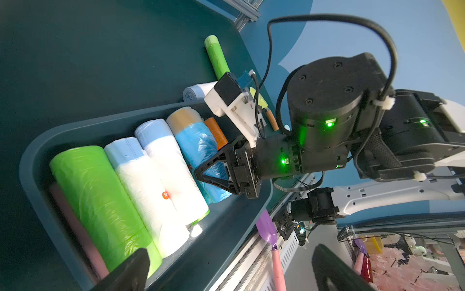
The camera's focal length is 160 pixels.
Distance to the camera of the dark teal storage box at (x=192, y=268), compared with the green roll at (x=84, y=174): farther.
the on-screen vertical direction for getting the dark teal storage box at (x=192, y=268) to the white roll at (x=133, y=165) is up
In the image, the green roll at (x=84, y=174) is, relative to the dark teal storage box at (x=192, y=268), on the left.
